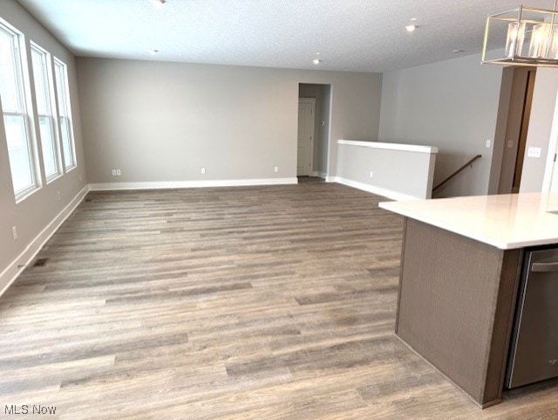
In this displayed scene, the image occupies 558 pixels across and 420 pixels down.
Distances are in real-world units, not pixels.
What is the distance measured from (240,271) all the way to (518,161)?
5.70 meters

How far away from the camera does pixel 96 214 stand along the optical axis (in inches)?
231

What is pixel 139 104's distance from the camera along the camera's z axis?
7.85m

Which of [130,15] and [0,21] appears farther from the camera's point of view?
[130,15]

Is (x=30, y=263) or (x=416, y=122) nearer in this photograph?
(x=30, y=263)

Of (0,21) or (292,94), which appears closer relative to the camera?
(0,21)

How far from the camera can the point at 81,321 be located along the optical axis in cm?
269

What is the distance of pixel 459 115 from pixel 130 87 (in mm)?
6572

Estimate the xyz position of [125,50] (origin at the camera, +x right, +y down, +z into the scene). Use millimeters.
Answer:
(-2737, -2854, 6641)

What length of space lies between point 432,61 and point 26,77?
6.87 m

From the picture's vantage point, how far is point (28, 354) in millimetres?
2289

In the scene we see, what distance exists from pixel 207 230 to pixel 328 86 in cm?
606

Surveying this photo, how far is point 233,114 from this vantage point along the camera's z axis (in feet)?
27.5

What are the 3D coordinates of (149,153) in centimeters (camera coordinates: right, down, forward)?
(-282, -123, 809)

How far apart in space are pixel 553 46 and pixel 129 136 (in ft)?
24.5

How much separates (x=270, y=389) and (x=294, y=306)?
976 mm

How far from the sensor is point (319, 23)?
4738mm

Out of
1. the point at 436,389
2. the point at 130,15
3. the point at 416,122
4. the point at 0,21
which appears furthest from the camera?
the point at 416,122

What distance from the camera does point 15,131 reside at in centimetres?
394

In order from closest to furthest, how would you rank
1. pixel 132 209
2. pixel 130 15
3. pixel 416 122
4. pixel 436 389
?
pixel 436 389, pixel 130 15, pixel 132 209, pixel 416 122

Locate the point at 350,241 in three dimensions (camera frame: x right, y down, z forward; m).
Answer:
(0.90, 0.39, 4.62)

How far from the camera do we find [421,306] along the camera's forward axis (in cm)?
230

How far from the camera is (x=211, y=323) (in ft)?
8.82
